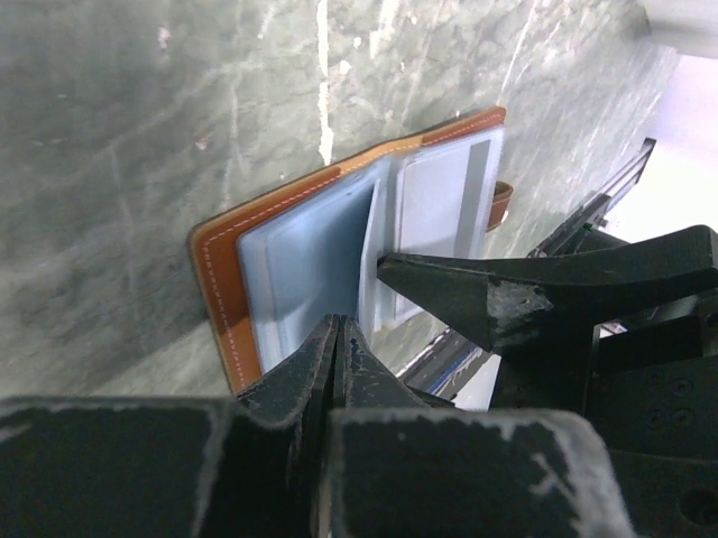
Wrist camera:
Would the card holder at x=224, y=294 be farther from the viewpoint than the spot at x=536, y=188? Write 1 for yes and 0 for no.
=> 0
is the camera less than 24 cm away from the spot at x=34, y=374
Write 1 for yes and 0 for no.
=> 1
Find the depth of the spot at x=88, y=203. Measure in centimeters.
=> 10
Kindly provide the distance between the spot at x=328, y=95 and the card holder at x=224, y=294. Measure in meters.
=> 0.07
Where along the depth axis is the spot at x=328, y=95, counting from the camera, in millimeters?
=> 139
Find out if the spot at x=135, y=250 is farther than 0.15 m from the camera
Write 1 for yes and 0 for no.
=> 0
